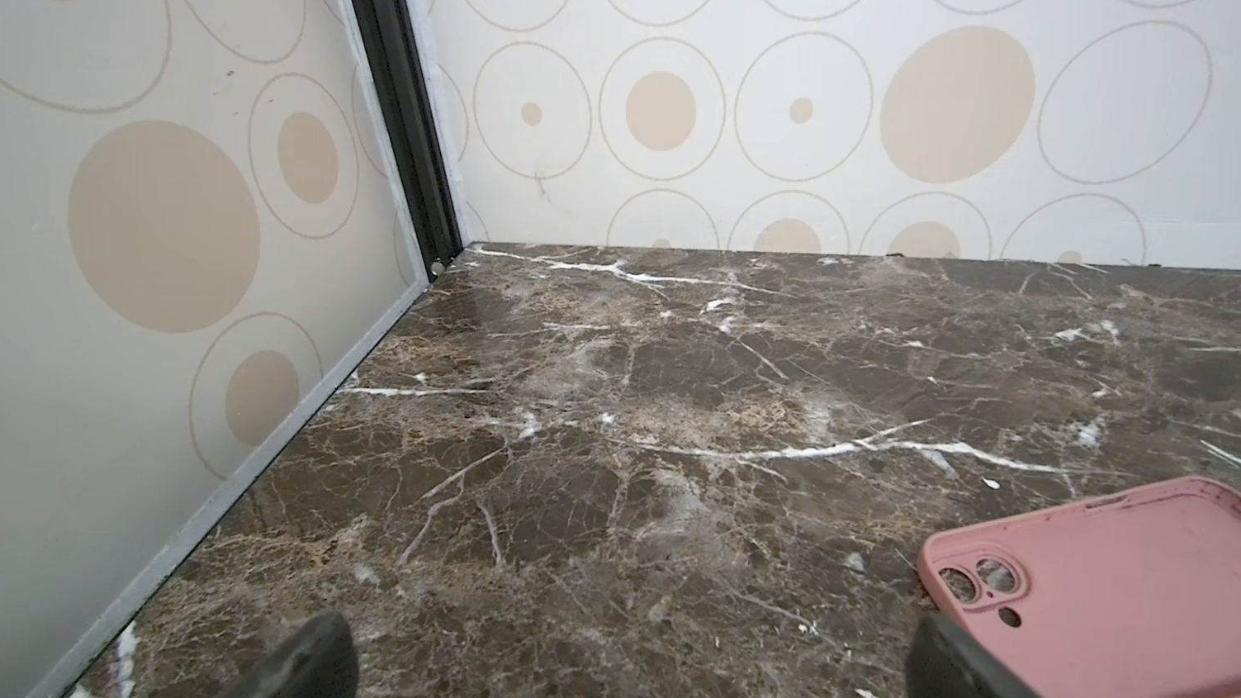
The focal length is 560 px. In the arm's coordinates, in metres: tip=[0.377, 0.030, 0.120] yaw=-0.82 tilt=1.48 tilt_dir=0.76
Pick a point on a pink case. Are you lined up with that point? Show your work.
Pink case: pixel (1179, 610)
Where the gripper would land, going straight down: below the image
Offset right in the image ≈ 0.202 m
Offset up in the image ≈ 0.070 m
Image right, in the arm's axes = (cos(yaw), sin(yaw)) = (cos(-0.82), sin(-0.82)) = (0.682, -0.731)
Image up, in the arm's axes = (-sin(yaw), cos(yaw)) = (0.731, 0.682)
Move = offset right × image right + offset up × image up = 0.202 × (0.682, -0.731) + 0.070 × (0.731, 0.682) = (0.189, -0.100) m
Target = tip + move = (0.377, 0.030) + (0.189, -0.100) = (0.566, -0.070) m
Distance to move = √(0.189² + (-0.100)²) = 0.214 m
Lined up (within 0.02 m)? 0.214 ≥ 0.02, so no
